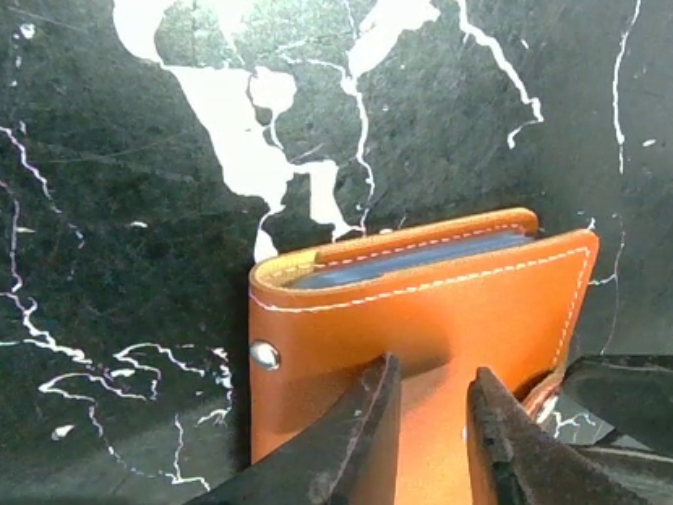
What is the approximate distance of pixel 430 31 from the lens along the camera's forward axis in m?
0.127

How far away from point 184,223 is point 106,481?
6.0 centimetres

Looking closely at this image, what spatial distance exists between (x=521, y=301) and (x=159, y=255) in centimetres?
7.6

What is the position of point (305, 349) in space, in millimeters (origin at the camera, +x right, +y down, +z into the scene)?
(-5, 19, 137)

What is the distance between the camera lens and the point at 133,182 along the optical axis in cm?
11.7

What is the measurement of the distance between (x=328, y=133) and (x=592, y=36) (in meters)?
0.064

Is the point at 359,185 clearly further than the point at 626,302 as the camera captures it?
No

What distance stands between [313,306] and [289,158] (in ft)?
0.090

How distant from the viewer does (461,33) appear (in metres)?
0.131

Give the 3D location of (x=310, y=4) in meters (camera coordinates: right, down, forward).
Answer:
(-0.004, -0.039, 0.114)

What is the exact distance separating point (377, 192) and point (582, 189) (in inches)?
2.49

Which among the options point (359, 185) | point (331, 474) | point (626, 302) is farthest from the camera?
point (626, 302)

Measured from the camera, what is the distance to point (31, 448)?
13.5cm

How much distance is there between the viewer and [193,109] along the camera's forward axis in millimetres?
115

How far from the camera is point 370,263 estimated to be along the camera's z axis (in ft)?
0.470

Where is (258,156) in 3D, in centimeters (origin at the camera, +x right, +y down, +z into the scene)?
(-1.3, -1.6, 12.5)

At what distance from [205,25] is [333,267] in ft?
0.173

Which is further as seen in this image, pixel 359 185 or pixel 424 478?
pixel 424 478

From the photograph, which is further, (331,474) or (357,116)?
(357,116)

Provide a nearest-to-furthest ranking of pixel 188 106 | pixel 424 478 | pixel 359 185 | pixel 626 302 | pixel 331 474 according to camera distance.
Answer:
pixel 331 474
pixel 188 106
pixel 359 185
pixel 424 478
pixel 626 302

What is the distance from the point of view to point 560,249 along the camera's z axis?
0.149 meters

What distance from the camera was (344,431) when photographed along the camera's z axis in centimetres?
10.1

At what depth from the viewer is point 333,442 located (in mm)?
97
